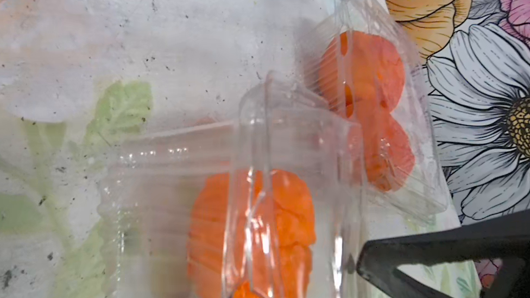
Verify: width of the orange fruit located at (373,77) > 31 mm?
yes
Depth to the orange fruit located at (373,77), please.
The camera is 11.5 in from the orange fruit located at (373,77).
